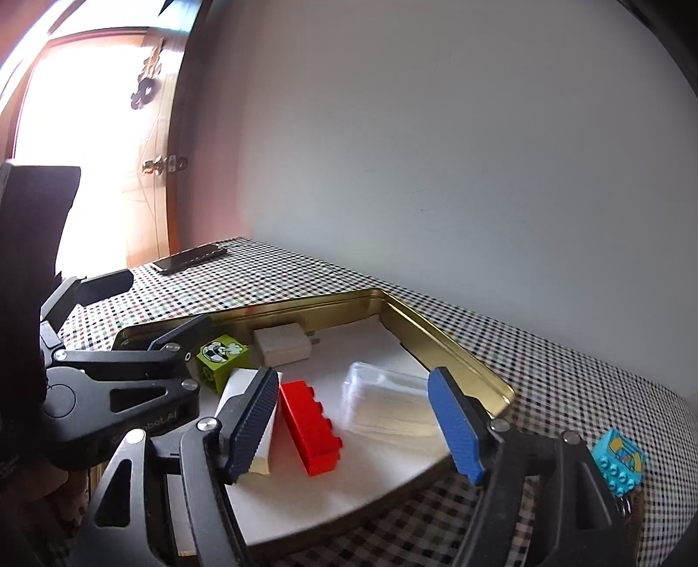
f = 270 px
Q1. Give me the depth of pixel (257,221). In inches, please.
A1. 25.0 inches.

Q2. Can you measure pixel (319,463) to pixel (188,468)? In inches, please.
A2. 4.2 inches.

Q3. Please identify which of pixel (398,498) and pixel (469,291) is nearest the camera.
A3. Pixel (398,498).

